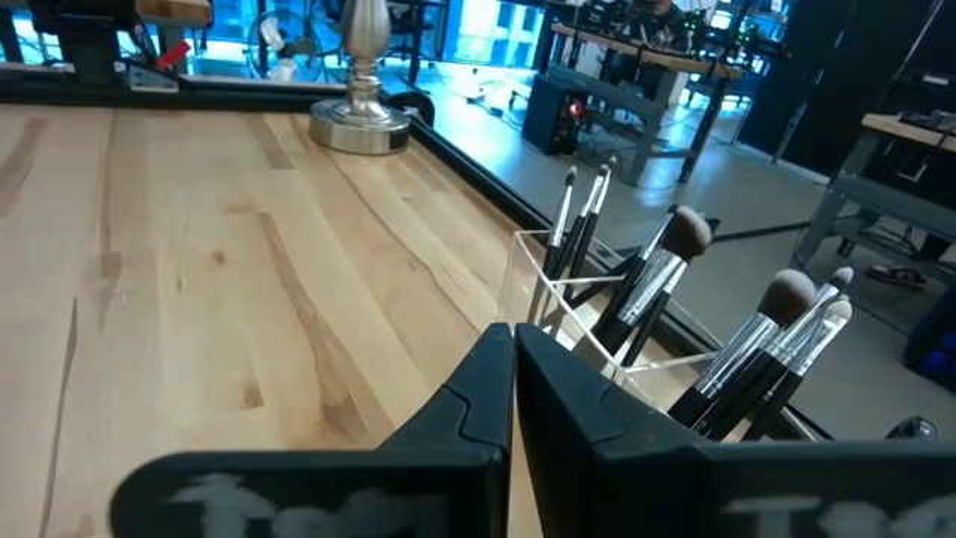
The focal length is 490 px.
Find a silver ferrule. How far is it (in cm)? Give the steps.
Location: (758, 329)
Opposite edges: (699, 390), (769, 319)
Apparent span = √((769 - 699)² + (390 - 319)²) = 100 px
Real span ≈ 4.5 cm
Distance from the camera = focal length × real span / apparent span = 490 × 4.5 / 100 = 22.1 cm
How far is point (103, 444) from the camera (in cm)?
21.9
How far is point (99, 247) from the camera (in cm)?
34.2
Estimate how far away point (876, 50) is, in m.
3.723
